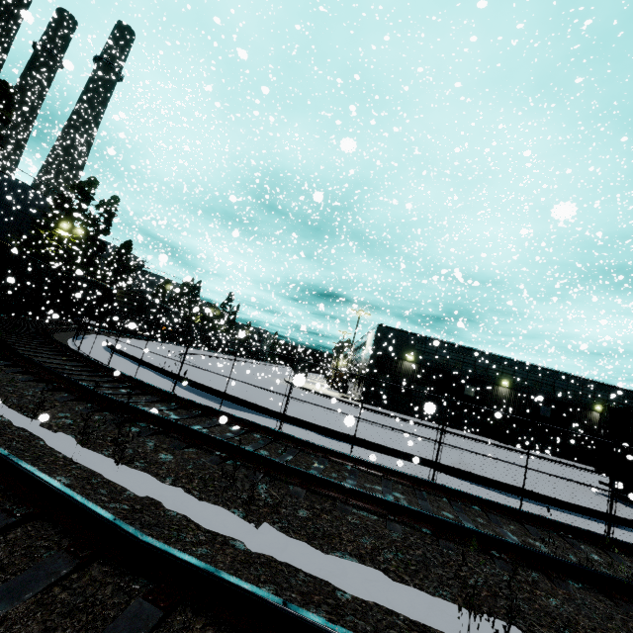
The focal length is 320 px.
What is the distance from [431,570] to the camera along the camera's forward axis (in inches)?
143

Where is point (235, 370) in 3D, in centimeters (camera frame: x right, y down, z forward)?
(-836, 559, 3281)

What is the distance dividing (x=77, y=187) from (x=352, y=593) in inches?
1760

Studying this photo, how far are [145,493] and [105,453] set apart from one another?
124cm

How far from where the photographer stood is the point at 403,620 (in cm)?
275

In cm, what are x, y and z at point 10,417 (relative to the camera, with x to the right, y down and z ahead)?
(-469, 155, 485)

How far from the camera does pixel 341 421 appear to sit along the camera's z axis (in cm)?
1334

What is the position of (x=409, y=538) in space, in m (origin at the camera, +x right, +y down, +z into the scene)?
(1.22, 2.89, 4.12)

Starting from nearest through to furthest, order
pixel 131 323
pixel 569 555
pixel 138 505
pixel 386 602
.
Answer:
pixel 386 602, pixel 138 505, pixel 569 555, pixel 131 323

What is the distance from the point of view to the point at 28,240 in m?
33.9

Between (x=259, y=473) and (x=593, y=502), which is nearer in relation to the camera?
(x=259, y=473)

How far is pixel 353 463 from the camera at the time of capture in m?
6.75

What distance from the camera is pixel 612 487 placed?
274 inches

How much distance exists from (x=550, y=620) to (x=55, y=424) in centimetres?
693

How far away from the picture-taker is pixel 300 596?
2615 mm

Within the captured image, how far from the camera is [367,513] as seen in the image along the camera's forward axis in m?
4.57

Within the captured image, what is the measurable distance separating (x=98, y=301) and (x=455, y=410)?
39.4m

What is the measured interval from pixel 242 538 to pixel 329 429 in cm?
775

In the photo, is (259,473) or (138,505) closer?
(138,505)

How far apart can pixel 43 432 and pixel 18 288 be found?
2549cm

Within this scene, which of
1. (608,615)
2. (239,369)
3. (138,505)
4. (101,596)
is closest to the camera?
(101,596)

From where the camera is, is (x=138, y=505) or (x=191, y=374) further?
(x=191, y=374)

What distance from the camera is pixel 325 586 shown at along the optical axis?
9.61ft
